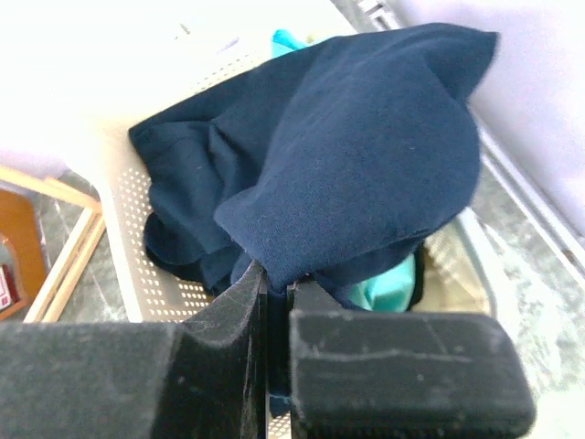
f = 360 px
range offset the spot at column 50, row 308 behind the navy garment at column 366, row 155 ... 36.1 centimeters
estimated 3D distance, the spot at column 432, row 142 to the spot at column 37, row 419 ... 14.9 centimeters
